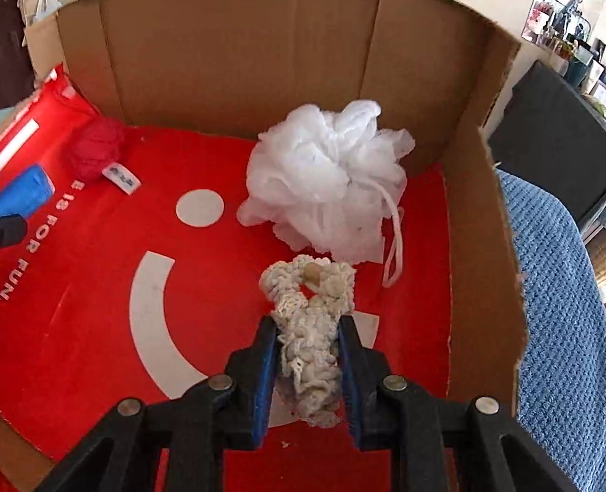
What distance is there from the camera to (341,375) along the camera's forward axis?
0.306ft

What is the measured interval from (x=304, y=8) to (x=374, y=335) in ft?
0.619

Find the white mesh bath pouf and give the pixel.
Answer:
[330, 181]

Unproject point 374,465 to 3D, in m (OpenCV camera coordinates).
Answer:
(0.032, 0.099, 0.110)

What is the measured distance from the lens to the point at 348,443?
0.117 m

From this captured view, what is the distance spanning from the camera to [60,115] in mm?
199

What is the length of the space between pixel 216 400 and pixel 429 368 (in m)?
0.099

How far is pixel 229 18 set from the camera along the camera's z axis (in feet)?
0.496

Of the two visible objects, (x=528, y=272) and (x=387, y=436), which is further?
(x=528, y=272)

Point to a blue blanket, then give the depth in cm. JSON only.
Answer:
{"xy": [565, 301], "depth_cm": 17.1}

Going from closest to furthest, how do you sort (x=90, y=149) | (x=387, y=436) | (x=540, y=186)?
(x=387, y=436) → (x=90, y=149) → (x=540, y=186)

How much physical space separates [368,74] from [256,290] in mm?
144

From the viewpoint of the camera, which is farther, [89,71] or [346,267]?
[89,71]

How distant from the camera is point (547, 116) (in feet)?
2.253

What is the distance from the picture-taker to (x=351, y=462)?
0.365ft

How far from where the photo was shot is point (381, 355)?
89mm

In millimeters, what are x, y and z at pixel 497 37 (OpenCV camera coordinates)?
(102, -110, 108)

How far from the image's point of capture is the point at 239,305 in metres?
0.153

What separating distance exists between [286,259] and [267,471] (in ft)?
0.366
